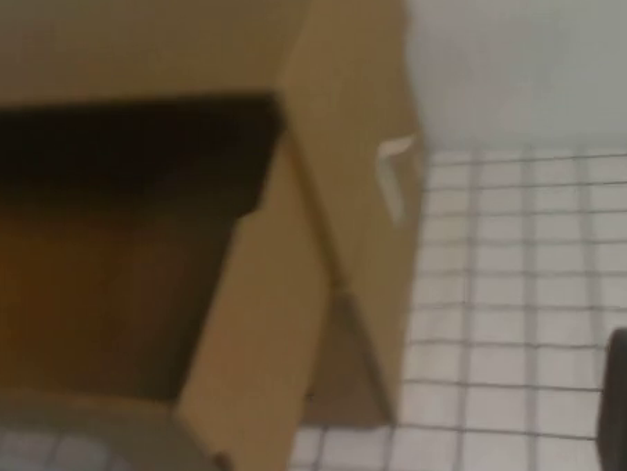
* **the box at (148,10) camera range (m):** 0.518
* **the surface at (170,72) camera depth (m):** 0.449
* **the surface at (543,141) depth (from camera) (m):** 0.808
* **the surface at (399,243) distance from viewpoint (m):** 0.640
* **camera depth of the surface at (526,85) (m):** 0.769
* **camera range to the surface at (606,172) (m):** 0.770
